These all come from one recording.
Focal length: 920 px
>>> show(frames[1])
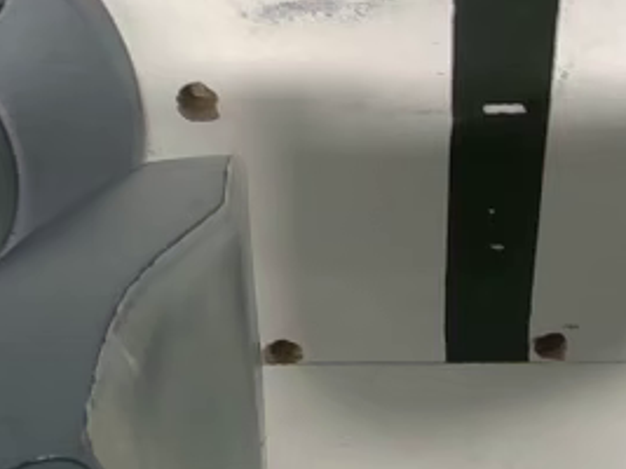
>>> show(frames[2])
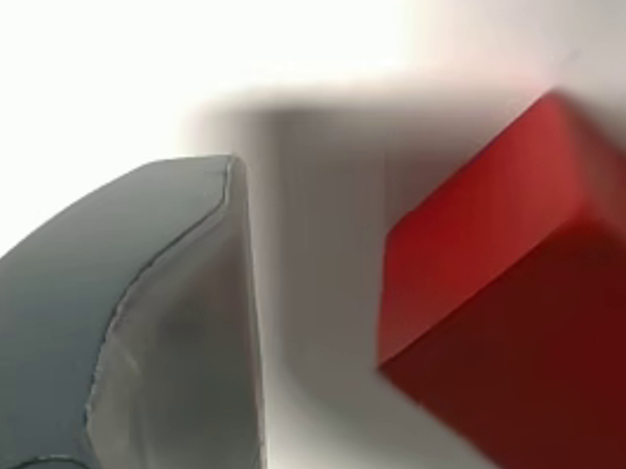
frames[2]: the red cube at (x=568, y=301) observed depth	128 mm
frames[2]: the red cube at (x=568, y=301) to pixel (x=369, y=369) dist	67 mm
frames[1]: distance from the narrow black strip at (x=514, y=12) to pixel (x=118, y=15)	77 mm
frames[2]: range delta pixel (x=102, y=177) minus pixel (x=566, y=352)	39 mm
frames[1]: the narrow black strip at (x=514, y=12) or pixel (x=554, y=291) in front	the narrow black strip at (x=514, y=12)
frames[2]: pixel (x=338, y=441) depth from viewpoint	200 mm
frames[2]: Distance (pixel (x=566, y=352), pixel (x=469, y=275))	17 mm
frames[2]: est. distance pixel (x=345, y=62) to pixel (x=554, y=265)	52 mm
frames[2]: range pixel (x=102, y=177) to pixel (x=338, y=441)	77 mm
